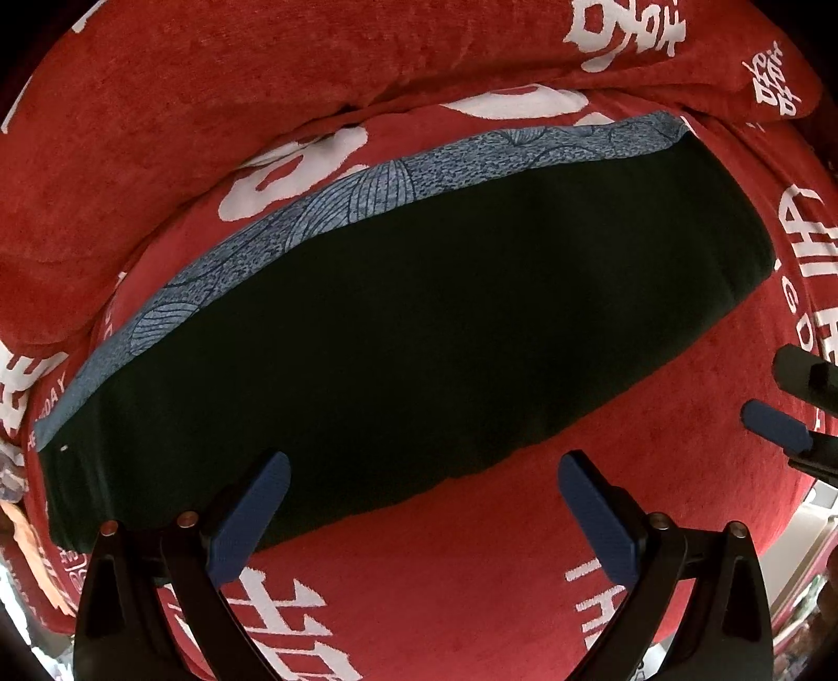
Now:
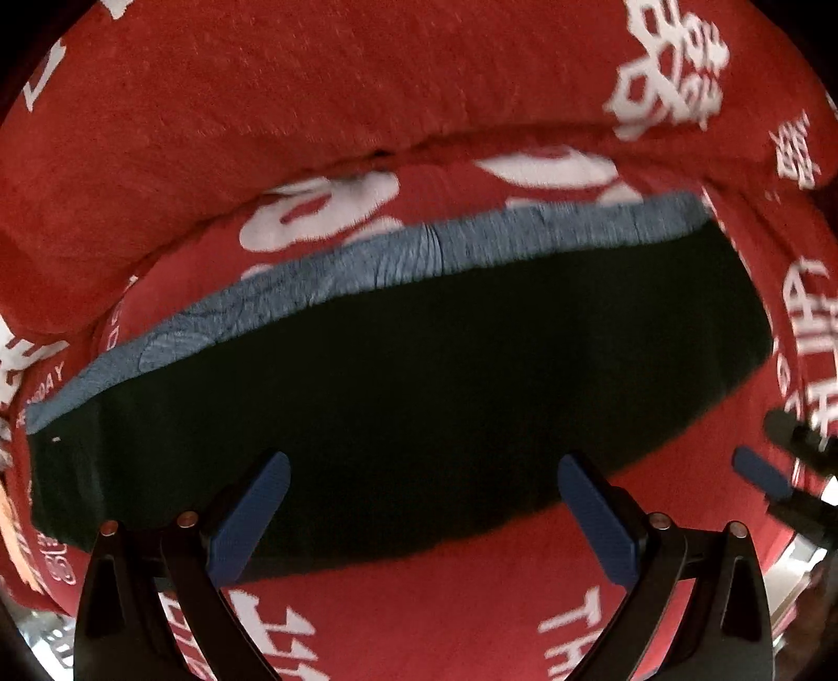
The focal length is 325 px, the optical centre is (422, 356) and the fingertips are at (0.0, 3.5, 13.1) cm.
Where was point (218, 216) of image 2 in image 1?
[198, 196]
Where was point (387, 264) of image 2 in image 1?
[358, 199]
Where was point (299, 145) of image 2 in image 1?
[267, 111]
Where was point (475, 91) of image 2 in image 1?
[429, 35]
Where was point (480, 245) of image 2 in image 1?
[450, 170]
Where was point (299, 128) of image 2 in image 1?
[264, 94]
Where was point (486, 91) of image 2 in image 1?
[440, 33]
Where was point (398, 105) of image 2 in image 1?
[355, 57]
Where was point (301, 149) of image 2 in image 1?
[269, 114]
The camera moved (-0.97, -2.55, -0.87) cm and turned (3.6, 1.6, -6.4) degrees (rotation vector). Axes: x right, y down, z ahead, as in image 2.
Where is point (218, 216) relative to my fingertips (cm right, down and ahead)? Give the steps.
Match in image 1: (198, 196)
Lens distortion: too large to triangulate
Depth ≈ 21.3 cm
Right of the camera ≈ -17.0 cm
Down from the camera ≈ -11.7 cm
From the fingertips = (right, down, depth) - fingertips = (-17.0, -11.7, 21.3) - (0.0, 3.5, 13.1) = (-17.0, -15.2, 8.2) cm
Between the fingers? no
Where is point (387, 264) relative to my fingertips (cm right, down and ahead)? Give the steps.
Match in image 1: (358, 199)
Lens distortion: too large to triangulate
Depth ≈ 15.9 cm
Right of the camera ≈ -1.7 cm
Down from the camera ≈ -4.7 cm
From the fingertips = (right, down, depth) - fingertips = (-1.7, -4.7, 15.9) - (0.0, 3.5, 13.1) = (-1.7, -8.2, 2.8) cm
Between the fingers? no
